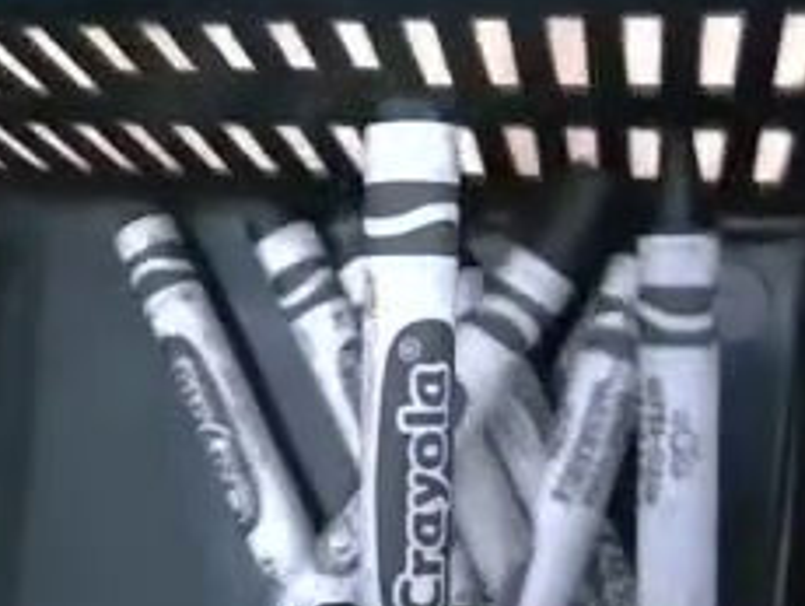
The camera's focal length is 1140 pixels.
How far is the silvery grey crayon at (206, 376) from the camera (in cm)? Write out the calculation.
Actual size: about 5.5 cm
Endpoints: (134, 218), (296, 572)
Size in pixels = sqrt((296 - 134)^2 + (572 - 218)^2) = 389 px
Distance from the camera = focal length * actual size / size in pixels = 1140 * 5.5 / 389 = 16.1 cm
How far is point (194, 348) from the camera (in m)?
0.156
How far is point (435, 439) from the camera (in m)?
0.099
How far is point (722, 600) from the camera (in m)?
0.138
